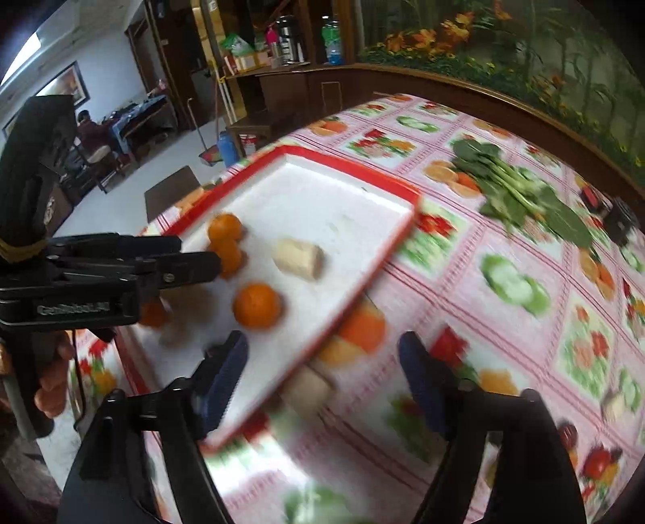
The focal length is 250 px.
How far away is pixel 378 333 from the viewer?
17.7cm

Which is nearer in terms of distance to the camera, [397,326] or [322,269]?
[397,326]

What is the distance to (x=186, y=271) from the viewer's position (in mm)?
120

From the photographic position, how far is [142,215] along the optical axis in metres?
1.718

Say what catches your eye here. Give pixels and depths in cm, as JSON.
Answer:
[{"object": "worktop", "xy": [524, 343], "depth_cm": 14.7}]

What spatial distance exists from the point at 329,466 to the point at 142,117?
12.265ft

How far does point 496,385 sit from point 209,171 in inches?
89.01

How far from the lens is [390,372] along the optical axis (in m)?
0.159

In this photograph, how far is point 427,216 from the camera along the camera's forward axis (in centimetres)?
24.0

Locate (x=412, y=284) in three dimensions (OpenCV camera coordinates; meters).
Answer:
(0.076, 0.013, 0.197)

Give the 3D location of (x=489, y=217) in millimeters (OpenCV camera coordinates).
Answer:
(191, -58, 229)

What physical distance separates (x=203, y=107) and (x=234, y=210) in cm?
387.0

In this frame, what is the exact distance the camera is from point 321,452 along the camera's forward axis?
5.17 inches

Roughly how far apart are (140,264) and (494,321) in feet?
0.793

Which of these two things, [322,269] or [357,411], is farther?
[322,269]

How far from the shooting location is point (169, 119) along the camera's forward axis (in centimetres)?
270.2

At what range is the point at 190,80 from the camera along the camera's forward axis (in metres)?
2.401

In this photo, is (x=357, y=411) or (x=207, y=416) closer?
(x=207, y=416)
